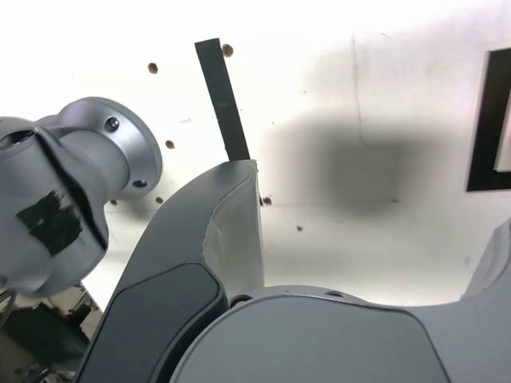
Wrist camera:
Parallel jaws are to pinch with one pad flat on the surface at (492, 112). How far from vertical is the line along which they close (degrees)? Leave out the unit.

1

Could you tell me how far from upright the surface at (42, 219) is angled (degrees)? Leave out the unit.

17

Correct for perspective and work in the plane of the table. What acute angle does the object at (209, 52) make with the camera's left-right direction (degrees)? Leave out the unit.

77

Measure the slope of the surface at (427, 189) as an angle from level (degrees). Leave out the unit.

0

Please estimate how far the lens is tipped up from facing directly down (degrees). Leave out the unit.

36

